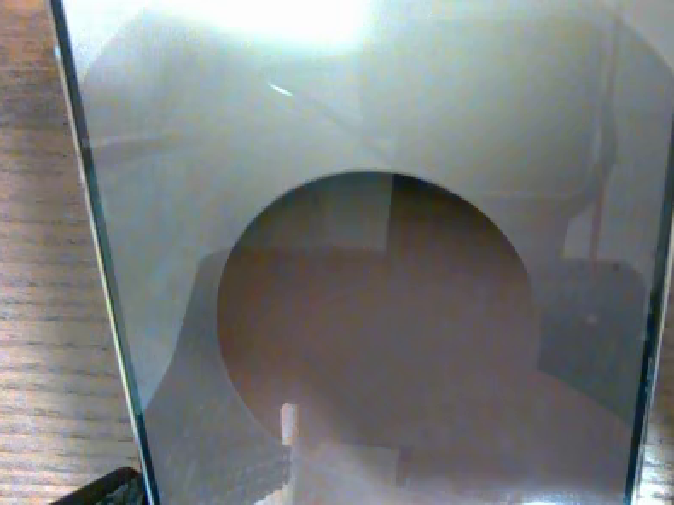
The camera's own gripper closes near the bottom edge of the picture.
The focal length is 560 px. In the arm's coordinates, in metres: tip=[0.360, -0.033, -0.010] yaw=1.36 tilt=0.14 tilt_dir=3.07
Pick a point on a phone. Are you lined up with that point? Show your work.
Phone: at (381, 169)
Where the gripper would land: (416, 501)
Error right in the picture ≈ -0.005 m
Error up in the picture ≈ 0.056 m
Picture right, in the arm's axes = (cos(yaw), sin(yaw)) = (cos(1.36), sin(1.36)) = (0.209, 0.978)
Picture up, in the arm's axes = (-sin(yaw), cos(yaw)) = (-0.978, 0.209)
Move = error right * picture right + error up * picture up = -0.005 * (0.209, 0.978) + 0.056 * (-0.978, 0.209) = (-0.056, 0.007) m
New position = tip + move = (0.360, -0.033) + (-0.056, 0.007) = (0.304, -0.026) m
Length of the move = sqrt((-0.056)^2 + 0.007^2) = 0.056 m
Lined up (within 0.02 m)? 0.056 >= 0.02, so no
